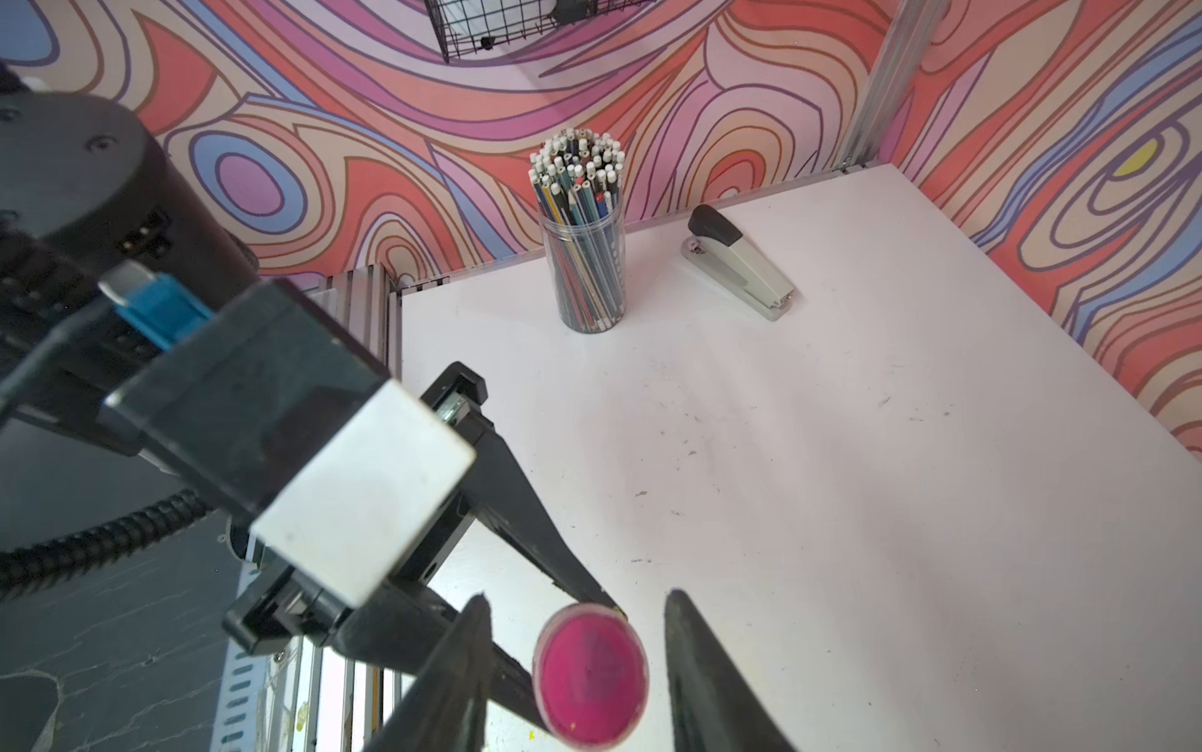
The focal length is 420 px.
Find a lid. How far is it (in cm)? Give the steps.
Pixel: (590, 675)
Opposite edges: (532, 677), (648, 677)
Apparent span = 648 - 532 = 116 px
Real span ≈ 3.2 cm
Depth = focal length · real span / apparent span = 420 · 3.2 / 116 = 11.6 cm
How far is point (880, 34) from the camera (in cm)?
52.5
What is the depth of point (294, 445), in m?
0.067
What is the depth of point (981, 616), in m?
0.327
